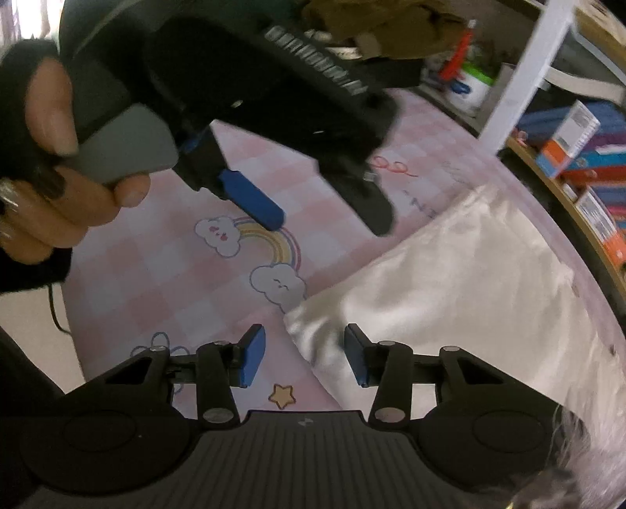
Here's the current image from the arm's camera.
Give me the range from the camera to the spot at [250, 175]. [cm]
25.4 centimetres

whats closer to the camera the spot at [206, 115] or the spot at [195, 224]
The spot at [206, 115]

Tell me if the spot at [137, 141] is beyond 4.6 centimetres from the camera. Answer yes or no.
Yes

